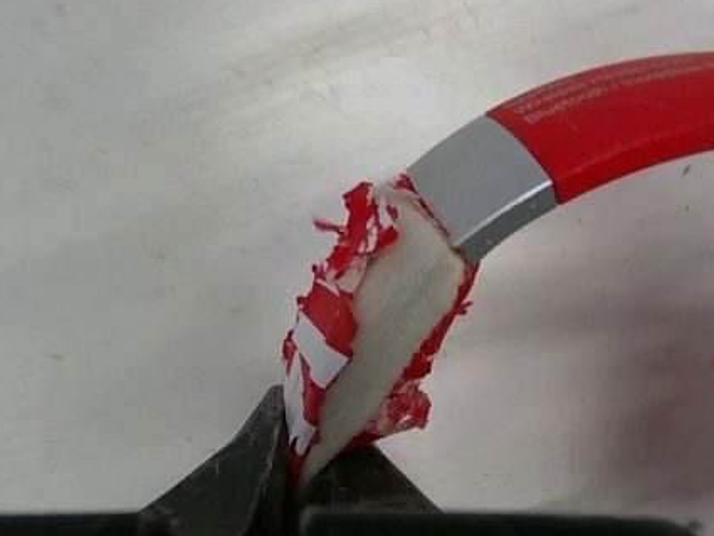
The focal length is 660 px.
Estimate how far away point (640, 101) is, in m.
0.085
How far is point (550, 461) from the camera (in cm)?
22.8
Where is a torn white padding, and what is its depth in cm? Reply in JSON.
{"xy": [407, 293], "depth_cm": 8.6}
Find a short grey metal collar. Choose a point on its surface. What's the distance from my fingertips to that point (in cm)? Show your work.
Where the fingertips would meet: pixel (316, 406), depth ≈ 14.9 cm
Short grey metal collar: pixel (481, 183), depth ≈ 8.5 cm
Forward = object depth − fingertip depth = 8.5 − 14.9 = -6.4 cm
Right of the fingertips ≈ 2.3 cm
Down from the fingertips ≈ -3.6 cm
Total distance = √(forward² + right² + down²) = √((-6.4)² + 2.3² + (-3.6)²) = 7.7 cm
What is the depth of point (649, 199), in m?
0.207
